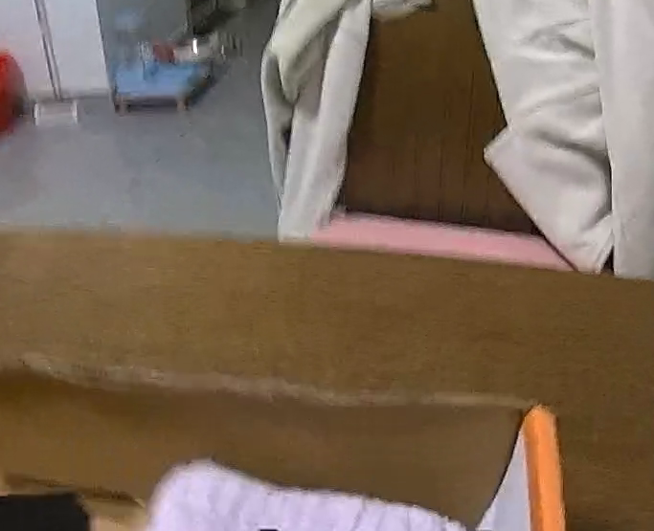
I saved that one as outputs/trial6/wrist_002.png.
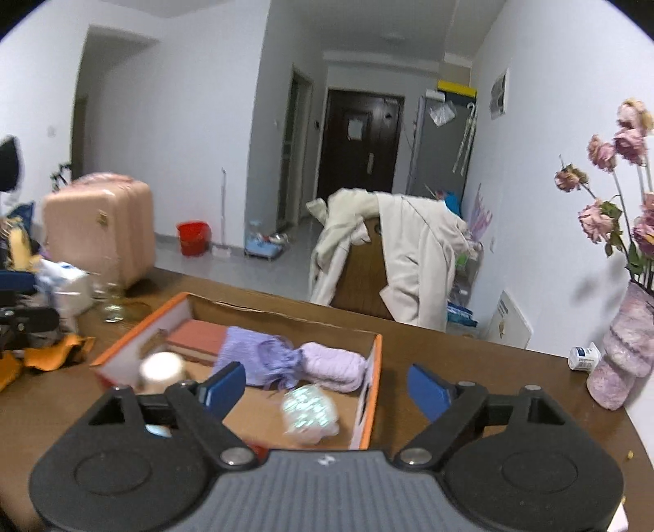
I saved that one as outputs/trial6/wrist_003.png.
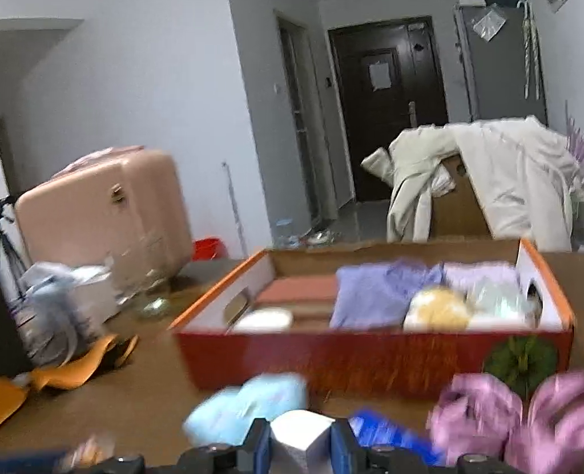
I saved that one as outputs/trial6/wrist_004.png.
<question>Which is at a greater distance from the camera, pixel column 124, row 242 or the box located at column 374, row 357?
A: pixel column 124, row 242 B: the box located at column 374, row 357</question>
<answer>A</answer>
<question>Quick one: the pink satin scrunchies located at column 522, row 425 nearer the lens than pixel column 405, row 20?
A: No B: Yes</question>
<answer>B</answer>
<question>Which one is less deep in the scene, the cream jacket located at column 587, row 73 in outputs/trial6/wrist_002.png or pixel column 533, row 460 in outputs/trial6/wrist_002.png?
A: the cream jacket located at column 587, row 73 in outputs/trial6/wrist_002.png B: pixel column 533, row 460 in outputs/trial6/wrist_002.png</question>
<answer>B</answer>
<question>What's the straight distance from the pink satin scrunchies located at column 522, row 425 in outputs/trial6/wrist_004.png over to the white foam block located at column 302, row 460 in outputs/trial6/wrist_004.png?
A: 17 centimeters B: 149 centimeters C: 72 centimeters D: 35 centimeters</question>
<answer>A</answer>
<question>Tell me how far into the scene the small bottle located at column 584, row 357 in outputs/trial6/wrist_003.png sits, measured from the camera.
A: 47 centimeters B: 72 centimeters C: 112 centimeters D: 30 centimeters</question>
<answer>A</answer>
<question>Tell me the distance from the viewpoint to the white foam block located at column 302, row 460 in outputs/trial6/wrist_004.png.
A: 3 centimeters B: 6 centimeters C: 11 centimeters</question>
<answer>C</answer>
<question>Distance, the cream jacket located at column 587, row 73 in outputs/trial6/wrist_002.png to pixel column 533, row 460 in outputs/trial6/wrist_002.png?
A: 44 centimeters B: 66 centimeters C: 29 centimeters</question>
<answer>B</answer>
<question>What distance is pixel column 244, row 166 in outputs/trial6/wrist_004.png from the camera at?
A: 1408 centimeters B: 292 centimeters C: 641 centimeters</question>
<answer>B</answer>
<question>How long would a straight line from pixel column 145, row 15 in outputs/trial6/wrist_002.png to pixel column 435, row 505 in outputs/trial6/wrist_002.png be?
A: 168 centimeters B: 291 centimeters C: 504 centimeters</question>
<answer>B</answer>
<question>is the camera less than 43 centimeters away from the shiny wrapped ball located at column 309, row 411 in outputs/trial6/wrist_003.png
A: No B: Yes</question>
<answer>B</answer>
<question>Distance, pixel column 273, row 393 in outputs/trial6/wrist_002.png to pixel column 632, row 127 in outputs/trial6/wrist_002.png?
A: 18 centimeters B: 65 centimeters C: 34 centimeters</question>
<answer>B</answer>
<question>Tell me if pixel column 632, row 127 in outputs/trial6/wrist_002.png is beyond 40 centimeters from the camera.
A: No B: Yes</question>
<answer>B</answer>
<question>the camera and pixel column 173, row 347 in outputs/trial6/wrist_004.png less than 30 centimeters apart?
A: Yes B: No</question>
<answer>B</answer>
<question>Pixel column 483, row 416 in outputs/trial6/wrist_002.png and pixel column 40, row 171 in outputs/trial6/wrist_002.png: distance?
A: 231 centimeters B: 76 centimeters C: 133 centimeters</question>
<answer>A</answer>
